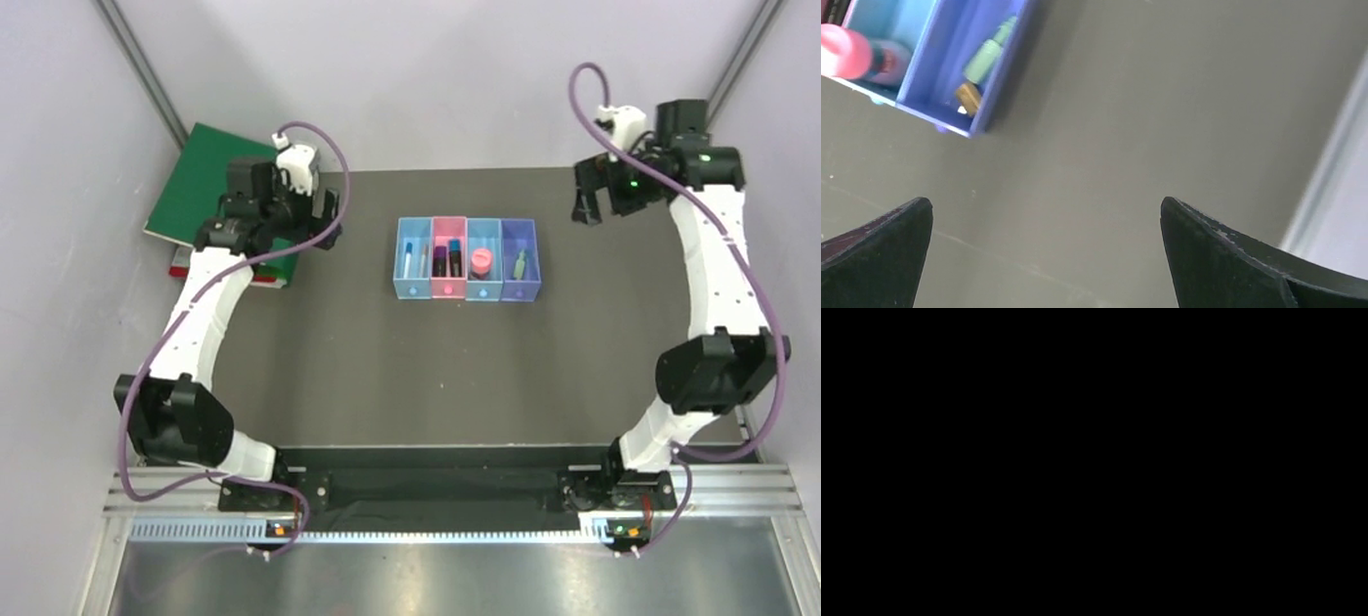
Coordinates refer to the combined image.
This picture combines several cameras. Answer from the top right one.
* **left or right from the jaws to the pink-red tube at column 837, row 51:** left
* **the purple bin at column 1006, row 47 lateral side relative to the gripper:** left
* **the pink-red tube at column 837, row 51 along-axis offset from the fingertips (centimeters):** 17.4
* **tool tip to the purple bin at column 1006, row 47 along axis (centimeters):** 22.7
